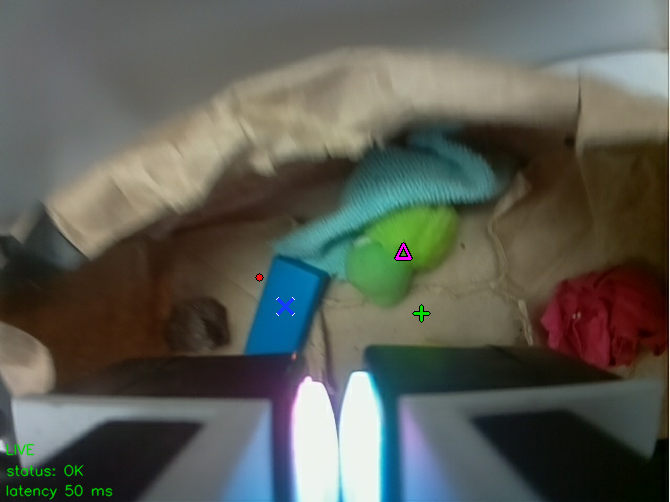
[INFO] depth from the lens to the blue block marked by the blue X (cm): 23.4
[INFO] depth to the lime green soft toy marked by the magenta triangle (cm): 18.8
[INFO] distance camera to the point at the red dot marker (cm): 24.8
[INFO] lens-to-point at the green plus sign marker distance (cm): 22.5
